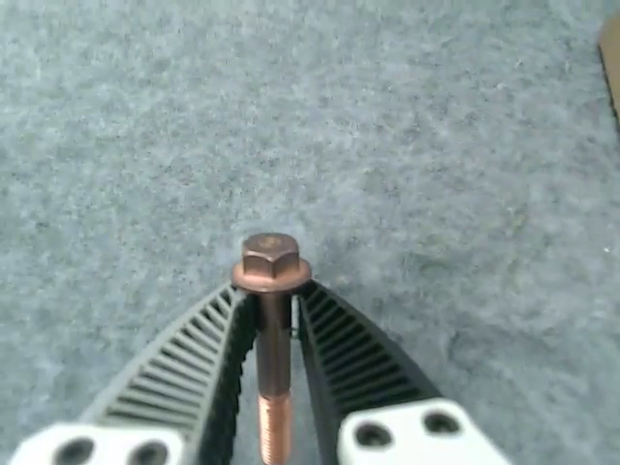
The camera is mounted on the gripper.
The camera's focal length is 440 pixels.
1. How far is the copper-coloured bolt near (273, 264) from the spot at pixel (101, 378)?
Somewhere around 81 mm.
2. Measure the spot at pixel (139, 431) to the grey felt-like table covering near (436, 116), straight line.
Roughly 167 mm.
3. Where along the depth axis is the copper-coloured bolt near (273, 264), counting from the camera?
About 112 mm from the camera.
